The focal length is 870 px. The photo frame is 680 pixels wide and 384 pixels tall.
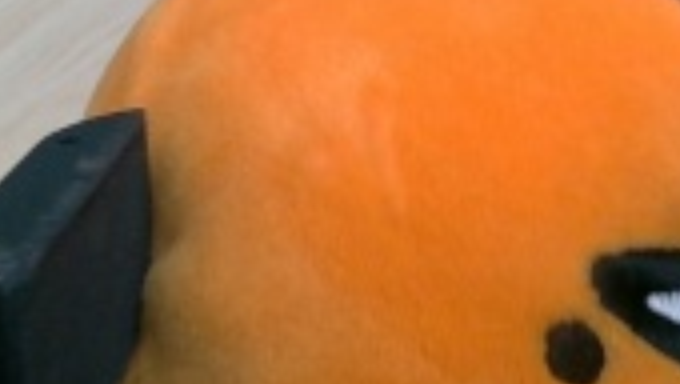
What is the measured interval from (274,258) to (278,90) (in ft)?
0.054

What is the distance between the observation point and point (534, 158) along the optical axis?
0.267ft

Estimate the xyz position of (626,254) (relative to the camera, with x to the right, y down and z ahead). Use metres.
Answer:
(0.027, 0.006, 0.081)

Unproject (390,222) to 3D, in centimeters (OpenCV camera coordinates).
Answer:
(0.5, 0.3, 8.0)

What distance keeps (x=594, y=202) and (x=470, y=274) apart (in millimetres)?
14

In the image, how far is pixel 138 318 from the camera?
0.088 metres

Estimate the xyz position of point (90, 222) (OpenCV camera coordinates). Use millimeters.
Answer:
(-21, 2, 76)

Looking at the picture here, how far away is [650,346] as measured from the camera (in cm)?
7.9

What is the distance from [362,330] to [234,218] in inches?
0.65

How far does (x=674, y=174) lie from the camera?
3.36 inches

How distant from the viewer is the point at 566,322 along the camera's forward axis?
78mm

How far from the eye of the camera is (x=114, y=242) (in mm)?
81

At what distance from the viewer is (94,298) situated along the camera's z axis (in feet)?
0.254

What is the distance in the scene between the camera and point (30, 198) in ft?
0.245

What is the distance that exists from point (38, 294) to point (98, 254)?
0.011 m

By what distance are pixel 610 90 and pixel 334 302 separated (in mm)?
35

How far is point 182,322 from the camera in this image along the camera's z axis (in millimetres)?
84

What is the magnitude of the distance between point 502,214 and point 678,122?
0.074 feet
